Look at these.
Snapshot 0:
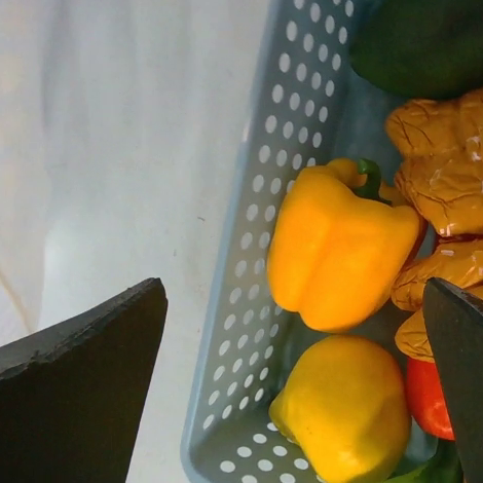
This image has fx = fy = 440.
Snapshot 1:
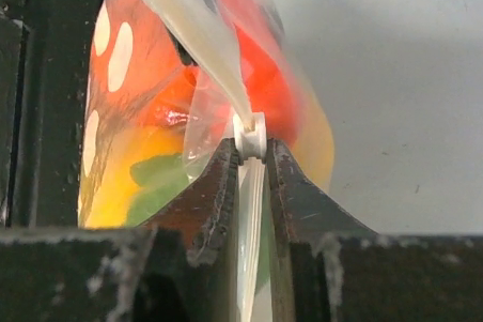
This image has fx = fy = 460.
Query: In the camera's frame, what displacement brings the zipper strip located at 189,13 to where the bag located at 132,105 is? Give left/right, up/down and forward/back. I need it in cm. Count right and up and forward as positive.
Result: [-3.4, -2.5, +7.4]
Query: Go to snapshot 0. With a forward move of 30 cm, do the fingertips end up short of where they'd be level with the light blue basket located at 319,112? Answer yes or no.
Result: No
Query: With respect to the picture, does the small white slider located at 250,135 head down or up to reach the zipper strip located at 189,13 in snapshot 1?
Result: up
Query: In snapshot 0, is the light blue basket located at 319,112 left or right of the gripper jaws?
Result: right
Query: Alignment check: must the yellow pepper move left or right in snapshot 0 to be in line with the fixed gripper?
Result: left
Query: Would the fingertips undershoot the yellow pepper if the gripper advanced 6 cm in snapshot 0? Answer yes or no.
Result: No
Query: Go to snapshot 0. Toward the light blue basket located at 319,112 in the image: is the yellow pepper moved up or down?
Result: up
